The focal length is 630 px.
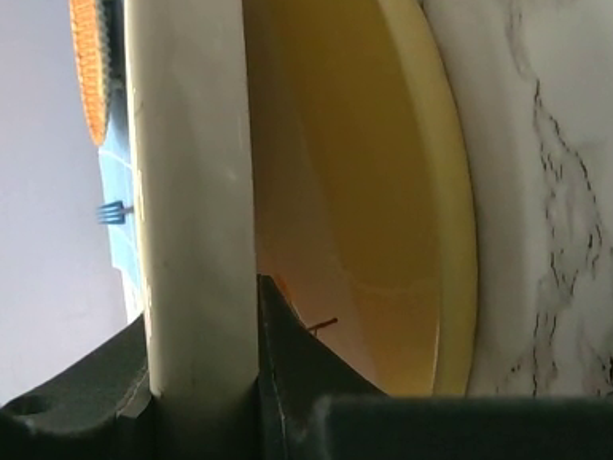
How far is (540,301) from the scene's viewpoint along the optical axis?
0.396ft

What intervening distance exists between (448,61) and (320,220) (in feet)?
0.202

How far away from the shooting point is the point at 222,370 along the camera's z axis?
83 millimetres

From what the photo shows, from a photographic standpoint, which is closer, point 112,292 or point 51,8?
point 51,8

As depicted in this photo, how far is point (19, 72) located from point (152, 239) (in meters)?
0.657

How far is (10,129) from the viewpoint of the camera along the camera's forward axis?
0.650 m

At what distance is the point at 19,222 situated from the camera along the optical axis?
67.4 cm

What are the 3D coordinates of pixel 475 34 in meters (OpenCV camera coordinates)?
(0.033, -0.039, 0.124)

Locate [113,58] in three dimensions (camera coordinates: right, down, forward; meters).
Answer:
(-0.157, -0.140, 0.491)

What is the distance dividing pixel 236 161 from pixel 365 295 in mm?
90

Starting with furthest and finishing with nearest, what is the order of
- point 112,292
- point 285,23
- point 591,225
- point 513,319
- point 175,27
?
point 112,292
point 285,23
point 513,319
point 591,225
point 175,27

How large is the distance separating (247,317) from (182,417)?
0.016 m

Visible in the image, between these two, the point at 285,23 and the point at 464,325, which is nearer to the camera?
the point at 464,325

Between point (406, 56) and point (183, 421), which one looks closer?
point (183, 421)

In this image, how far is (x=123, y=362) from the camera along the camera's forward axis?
0.090m

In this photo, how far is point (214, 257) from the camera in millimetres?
80

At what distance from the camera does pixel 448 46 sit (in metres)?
0.132

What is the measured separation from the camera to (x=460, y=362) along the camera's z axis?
0.452 feet

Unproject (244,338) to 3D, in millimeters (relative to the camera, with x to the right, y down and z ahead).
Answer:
(-8, 14, 83)

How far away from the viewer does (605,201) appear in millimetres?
104

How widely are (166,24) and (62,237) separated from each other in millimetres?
677

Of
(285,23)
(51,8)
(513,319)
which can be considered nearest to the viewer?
(513,319)
